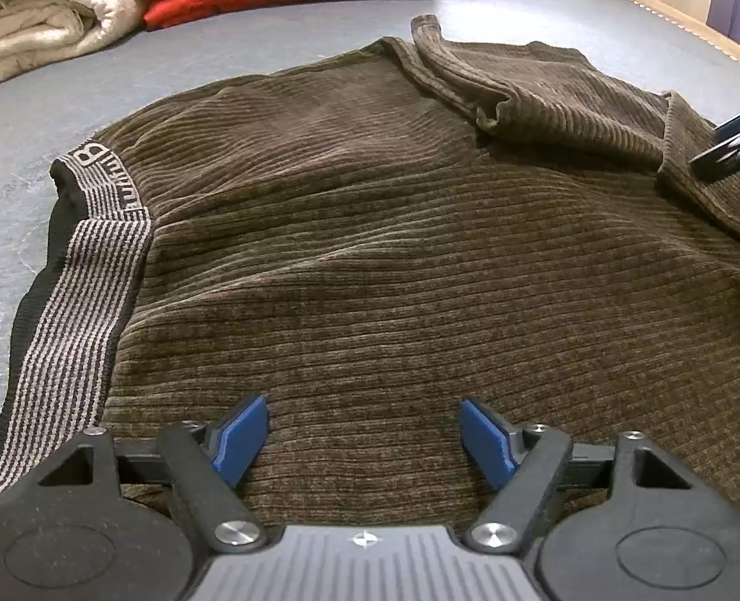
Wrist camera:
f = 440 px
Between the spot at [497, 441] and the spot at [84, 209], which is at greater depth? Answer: My answer is the spot at [84, 209].
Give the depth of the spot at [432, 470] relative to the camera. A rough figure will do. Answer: 0.14 m.
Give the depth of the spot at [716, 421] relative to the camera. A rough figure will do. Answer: Roughly 0.15 m.
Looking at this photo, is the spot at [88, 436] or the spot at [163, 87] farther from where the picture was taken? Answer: The spot at [163, 87] is the more distant one.
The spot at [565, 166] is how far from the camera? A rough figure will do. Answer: Maybe 0.25 m.
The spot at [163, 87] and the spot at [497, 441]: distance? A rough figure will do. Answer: Roughly 0.51 m.
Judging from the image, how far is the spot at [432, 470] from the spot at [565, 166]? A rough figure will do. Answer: Looks like 0.21 m.
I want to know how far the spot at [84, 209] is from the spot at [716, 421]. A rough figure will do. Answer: Close to 0.35 m.
